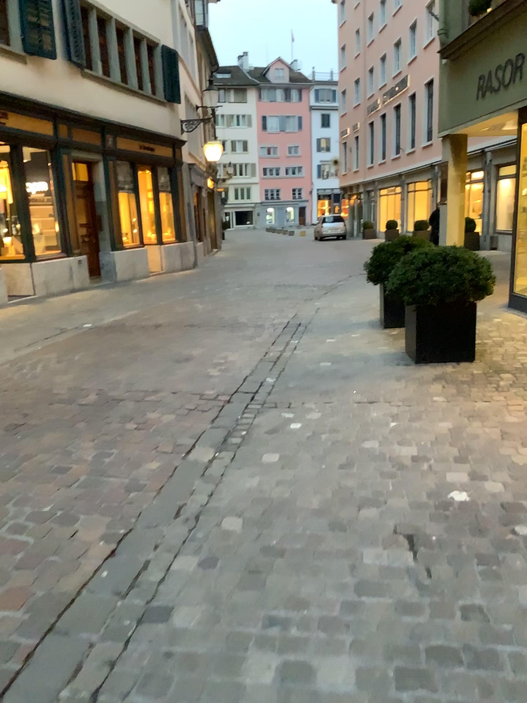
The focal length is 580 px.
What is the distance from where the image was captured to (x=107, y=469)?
121 inches

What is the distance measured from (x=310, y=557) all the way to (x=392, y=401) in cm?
197

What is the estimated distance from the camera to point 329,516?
2533 millimetres

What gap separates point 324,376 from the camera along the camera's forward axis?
4746 mm

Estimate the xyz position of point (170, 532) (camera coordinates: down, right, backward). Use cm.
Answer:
(80, -39, -247)

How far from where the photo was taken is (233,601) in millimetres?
2002

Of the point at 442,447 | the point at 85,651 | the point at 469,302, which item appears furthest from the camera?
the point at 469,302

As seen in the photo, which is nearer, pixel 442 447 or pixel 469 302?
pixel 442 447

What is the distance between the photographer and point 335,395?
4.24 m

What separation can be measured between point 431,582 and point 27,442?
96.3 inches

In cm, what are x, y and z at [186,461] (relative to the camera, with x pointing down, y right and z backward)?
(65, -42, -319)

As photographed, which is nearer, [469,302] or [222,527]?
[222,527]

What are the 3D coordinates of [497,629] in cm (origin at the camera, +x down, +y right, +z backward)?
(88, 72, -179)

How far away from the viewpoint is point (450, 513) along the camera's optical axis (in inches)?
98.2

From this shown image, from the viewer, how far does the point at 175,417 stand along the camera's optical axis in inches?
153

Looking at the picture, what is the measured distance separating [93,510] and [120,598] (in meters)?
0.69

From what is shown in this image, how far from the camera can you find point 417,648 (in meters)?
1.73

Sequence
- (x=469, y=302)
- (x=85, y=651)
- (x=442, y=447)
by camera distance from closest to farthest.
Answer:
(x=85, y=651)
(x=442, y=447)
(x=469, y=302)

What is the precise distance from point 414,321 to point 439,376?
63 centimetres

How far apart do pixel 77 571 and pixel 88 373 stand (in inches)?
110

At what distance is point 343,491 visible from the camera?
275 centimetres

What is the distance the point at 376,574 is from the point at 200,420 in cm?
194
